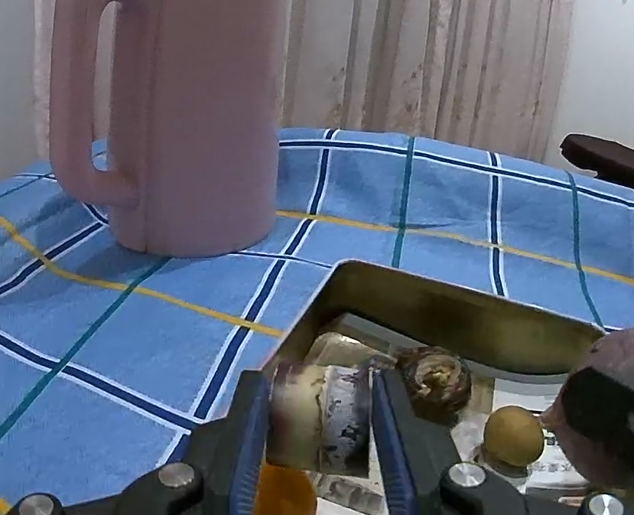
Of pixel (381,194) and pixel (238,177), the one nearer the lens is pixel (238,177).
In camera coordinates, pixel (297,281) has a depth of 30.6 cm.
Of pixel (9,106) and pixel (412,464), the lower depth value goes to pixel (412,464).
